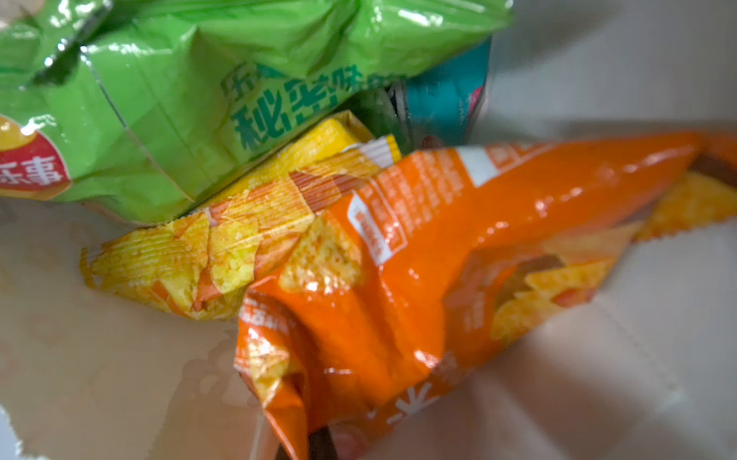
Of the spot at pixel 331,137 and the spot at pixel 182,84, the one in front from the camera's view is the spot at pixel 182,84.
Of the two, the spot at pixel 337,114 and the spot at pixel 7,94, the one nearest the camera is the spot at pixel 7,94.
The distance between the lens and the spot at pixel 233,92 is 9.2 cm.
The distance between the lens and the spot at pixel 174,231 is 11.9 cm.
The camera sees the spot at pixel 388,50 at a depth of 9.1 cm.
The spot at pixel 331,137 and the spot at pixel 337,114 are 0.8 cm apart.
